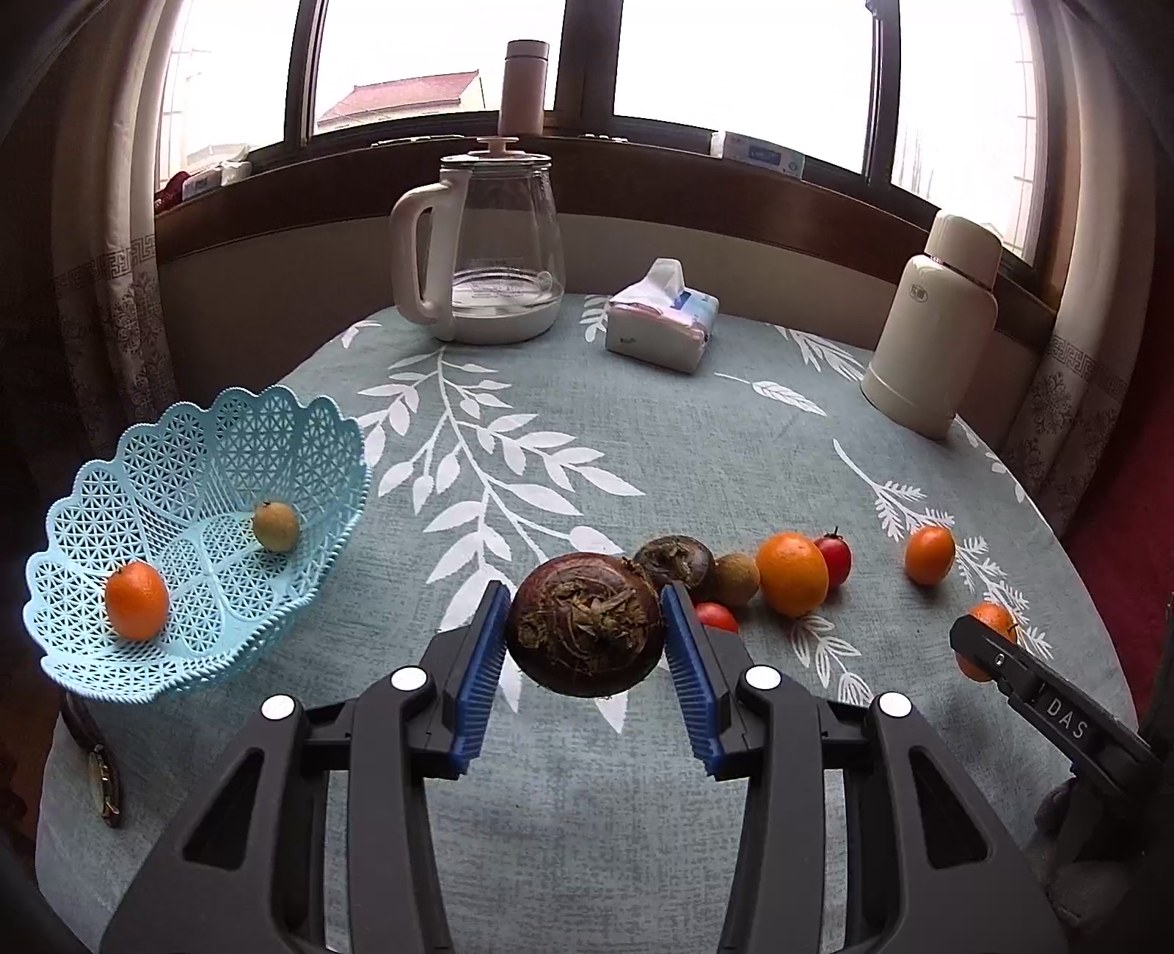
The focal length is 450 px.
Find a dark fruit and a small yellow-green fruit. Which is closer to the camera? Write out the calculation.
Dark fruit: pixel (585, 630), depth: about 10.1 cm
Small yellow-green fruit: pixel (275, 521), depth: about 19.4 cm
Compare the depths: 10.1 < 19.4
Closer: dark fruit
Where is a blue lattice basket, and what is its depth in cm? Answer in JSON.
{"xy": [226, 610], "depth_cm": 16.4}
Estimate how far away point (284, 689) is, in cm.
14.9
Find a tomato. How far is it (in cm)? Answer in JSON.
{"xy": [837, 555], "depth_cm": 22.0}
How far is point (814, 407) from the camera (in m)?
0.38
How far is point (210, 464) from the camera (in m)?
0.22
